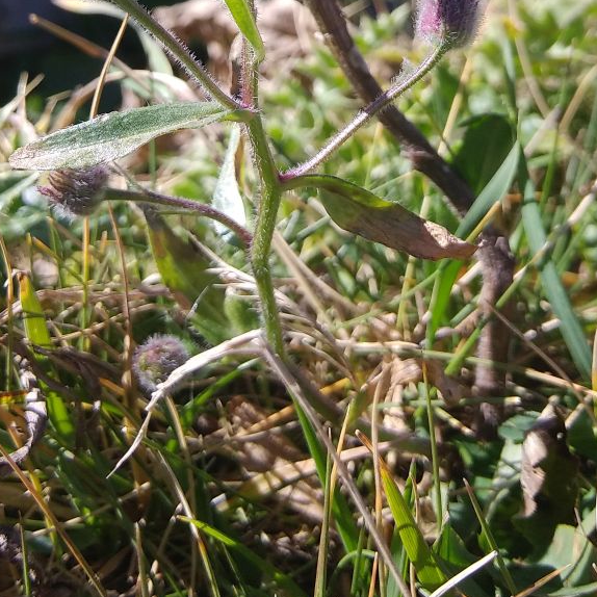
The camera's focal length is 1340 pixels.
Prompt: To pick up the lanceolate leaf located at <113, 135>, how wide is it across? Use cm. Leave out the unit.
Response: 0.7

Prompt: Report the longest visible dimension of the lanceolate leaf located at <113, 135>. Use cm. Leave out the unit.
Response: 3.5

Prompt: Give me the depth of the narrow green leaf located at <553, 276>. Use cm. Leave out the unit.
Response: 26.8

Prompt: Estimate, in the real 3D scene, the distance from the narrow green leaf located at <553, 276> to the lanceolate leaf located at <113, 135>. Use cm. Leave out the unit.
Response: 10.0

